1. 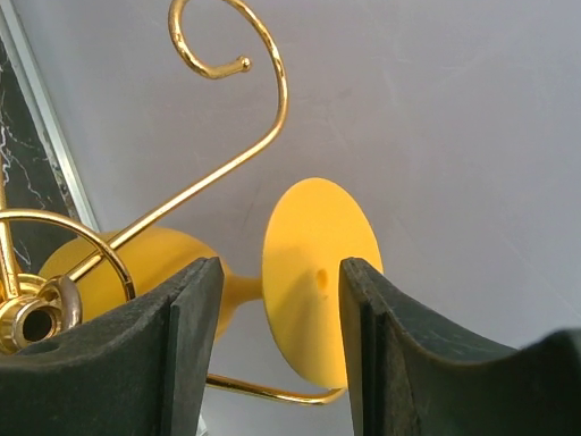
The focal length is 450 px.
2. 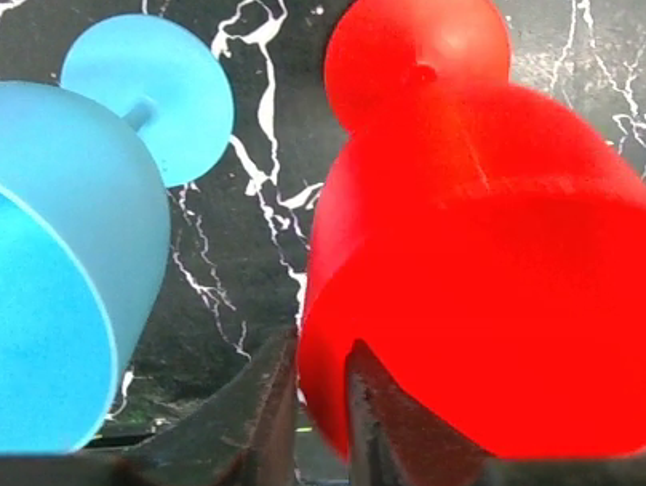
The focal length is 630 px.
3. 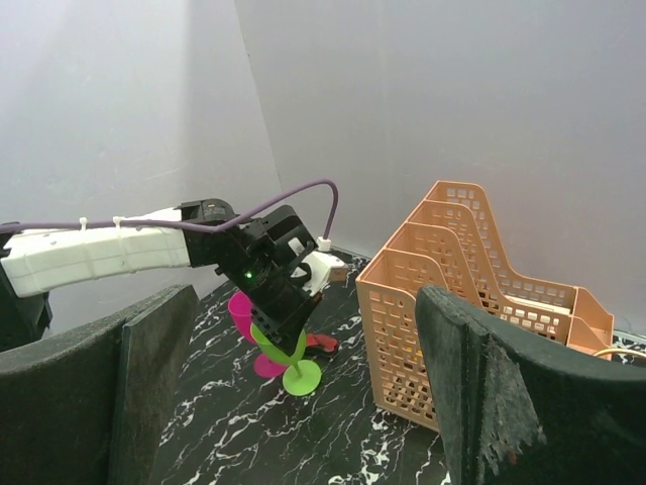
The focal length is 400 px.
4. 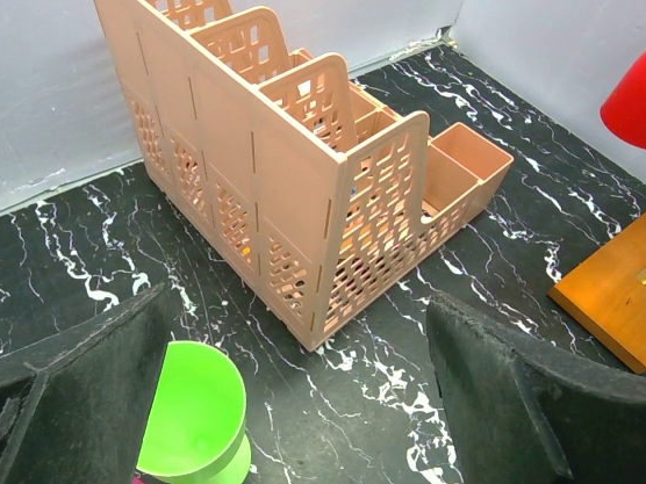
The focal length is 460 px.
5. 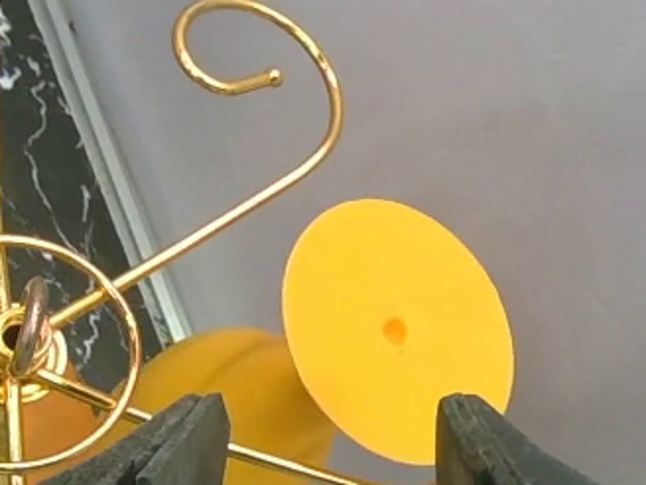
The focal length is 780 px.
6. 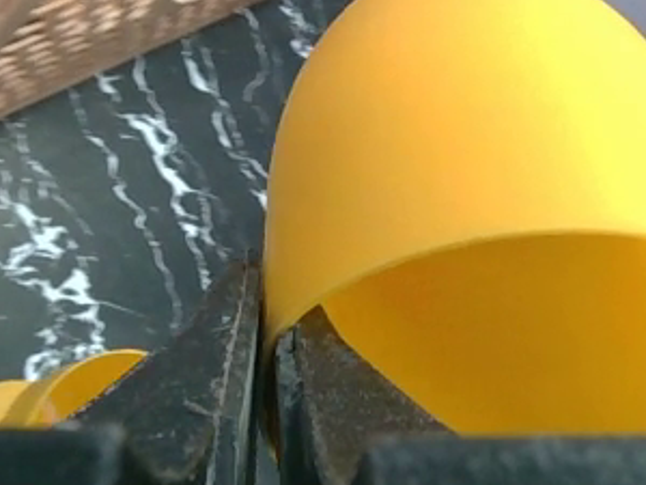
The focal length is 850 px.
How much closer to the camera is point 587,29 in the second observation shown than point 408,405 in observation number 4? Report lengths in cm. 19.8
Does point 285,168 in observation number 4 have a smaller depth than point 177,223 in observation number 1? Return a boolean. true
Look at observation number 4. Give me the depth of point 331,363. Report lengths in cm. 46.7
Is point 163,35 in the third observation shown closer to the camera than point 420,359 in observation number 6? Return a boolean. false
